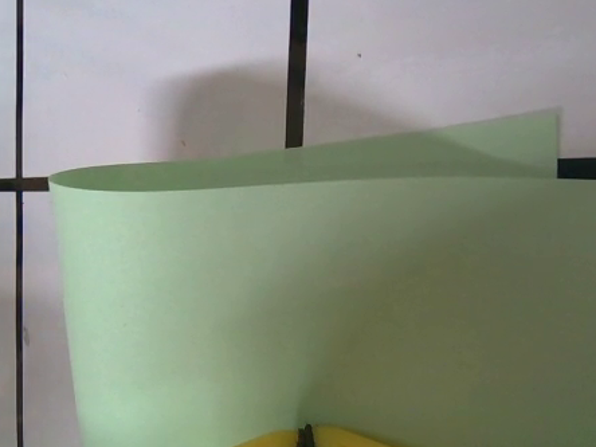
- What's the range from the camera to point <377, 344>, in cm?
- 8.0 centimetres
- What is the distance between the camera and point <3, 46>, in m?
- 0.160 metres
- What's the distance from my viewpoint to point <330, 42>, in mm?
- 93 millimetres
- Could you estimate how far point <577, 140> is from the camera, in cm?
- 7.0 centimetres
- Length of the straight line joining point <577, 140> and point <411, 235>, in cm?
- 2.5 centimetres
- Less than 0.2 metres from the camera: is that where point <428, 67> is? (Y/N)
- Y
